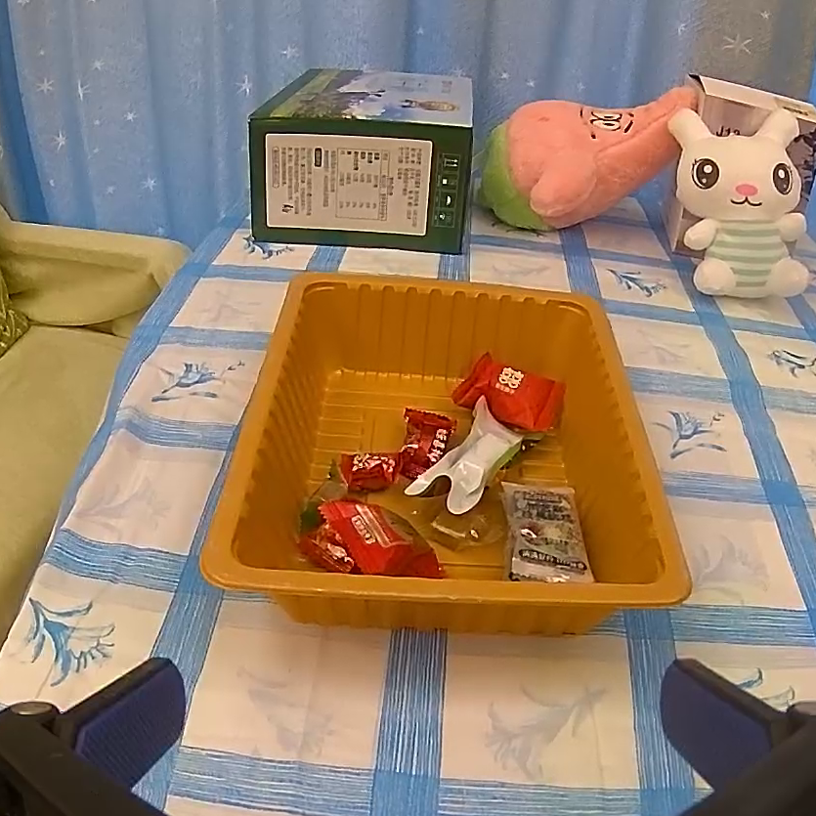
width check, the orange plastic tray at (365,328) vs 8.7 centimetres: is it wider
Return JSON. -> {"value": true}
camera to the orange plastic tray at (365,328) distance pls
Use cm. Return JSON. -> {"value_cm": 50.3}
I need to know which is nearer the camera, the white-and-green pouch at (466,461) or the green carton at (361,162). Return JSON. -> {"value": "white-and-green pouch"}
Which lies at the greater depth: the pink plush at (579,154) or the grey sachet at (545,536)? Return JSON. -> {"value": "pink plush"}
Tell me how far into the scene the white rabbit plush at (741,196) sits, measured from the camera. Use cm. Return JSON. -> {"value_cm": 59.1}
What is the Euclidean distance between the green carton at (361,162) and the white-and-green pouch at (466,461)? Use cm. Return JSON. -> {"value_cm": 35.2}
